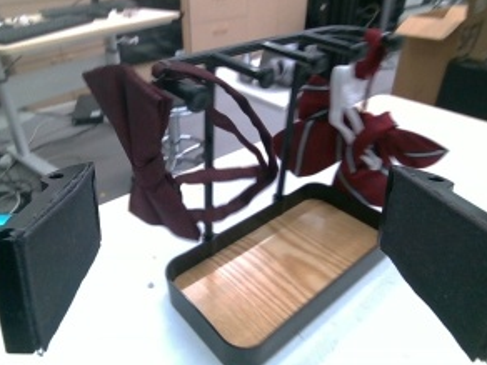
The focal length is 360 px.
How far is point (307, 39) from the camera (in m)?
0.271
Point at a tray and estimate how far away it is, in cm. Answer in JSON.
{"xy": [259, 279], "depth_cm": 30.2}
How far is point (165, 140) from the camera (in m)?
1.543
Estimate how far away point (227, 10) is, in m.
2.903
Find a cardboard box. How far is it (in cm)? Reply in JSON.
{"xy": [449, 32], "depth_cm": 181.4}
